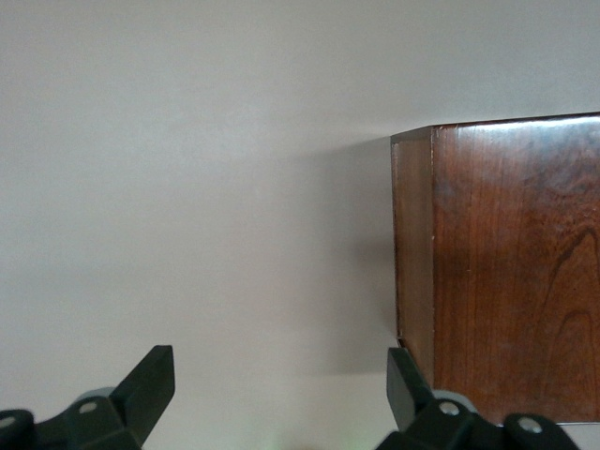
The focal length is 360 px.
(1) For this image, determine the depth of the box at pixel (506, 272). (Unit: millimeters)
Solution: 383 millimeters
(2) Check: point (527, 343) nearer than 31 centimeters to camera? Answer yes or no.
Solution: no
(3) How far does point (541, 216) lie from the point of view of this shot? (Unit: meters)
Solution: 0.370 meters
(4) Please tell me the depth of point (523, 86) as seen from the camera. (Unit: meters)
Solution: 0.543 meters
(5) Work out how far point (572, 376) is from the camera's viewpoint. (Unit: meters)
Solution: 0.403 meters
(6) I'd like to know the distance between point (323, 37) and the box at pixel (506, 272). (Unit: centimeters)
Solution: 41.5 centimeters
